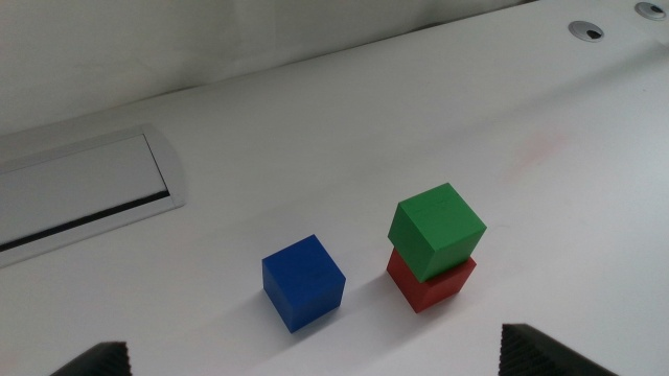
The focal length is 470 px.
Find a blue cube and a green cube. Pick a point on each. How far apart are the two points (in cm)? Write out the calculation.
Blue cube: pixel (303, 282), depth ≈ 36.1 cm
Green cube: pixel (437, 230), depth ≈ 33.3 cm
Gap in the image plane ≈ 10.5 cm
Depth gap = 36.1 − 33.3 = 2.8 cm
Straight-line distance = √(gap in the image plane² + depth gap²) = √(10.5² + 2.8²) = 10.9 cm
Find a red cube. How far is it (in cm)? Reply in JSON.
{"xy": [431, 282], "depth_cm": 36.5}
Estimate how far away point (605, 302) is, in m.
0.41
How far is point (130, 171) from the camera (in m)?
0.48
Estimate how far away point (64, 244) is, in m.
0.42
